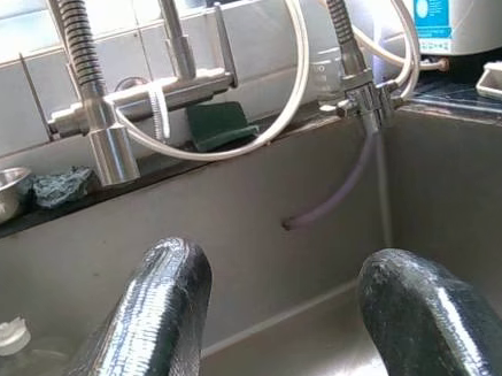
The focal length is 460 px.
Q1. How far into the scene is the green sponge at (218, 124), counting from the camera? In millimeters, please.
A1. 501 mm

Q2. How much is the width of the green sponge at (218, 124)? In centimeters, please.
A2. 6.2 cm

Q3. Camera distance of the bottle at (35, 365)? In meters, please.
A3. 0.397 m

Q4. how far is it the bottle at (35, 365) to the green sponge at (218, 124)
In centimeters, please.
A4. 29.6 cm

